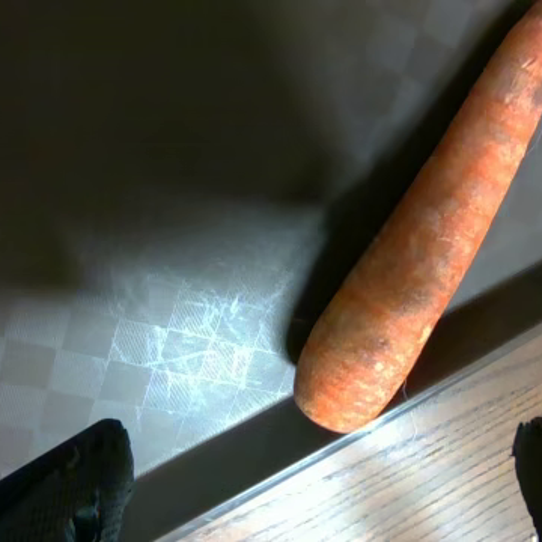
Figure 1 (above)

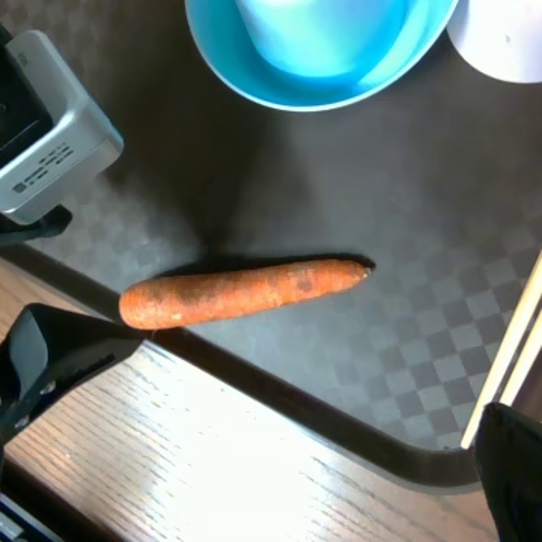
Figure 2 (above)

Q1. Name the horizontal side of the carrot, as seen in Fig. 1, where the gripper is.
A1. left

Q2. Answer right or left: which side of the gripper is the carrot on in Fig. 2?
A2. left

